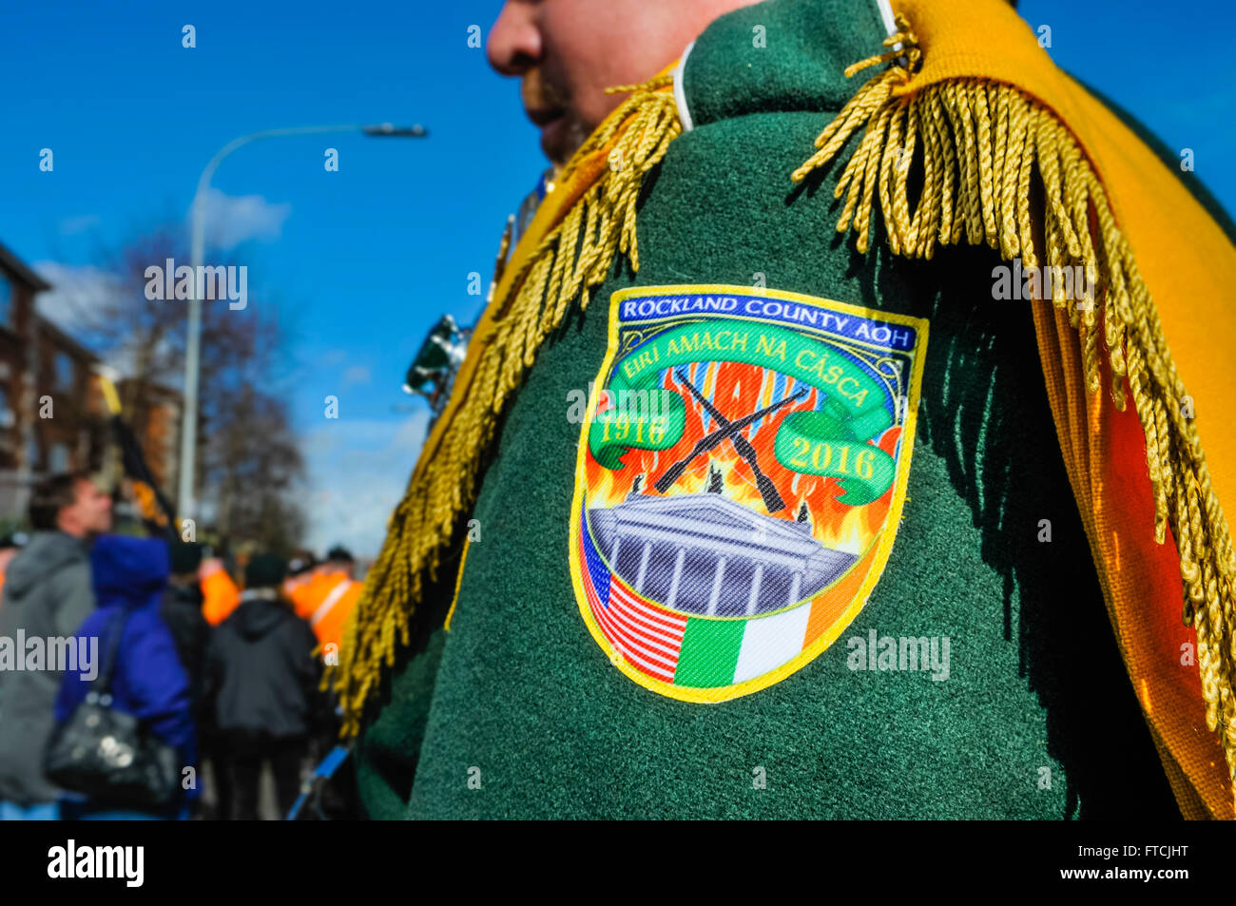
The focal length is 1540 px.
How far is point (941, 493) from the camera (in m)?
1.397
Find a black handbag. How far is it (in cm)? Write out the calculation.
Location: (110, 750)
Edges: (83, 703), (144, 805)
Size in pixels = sqrt((144 - 83)^2 + (805 - 703)^2) = 119 px
True size: about 32.0 cm
Distance = focal length * true size / size in pixels = 1540 * 32.0 / 119 = 414.1 cm
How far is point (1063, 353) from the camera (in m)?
1.356
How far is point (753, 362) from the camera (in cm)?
141.1
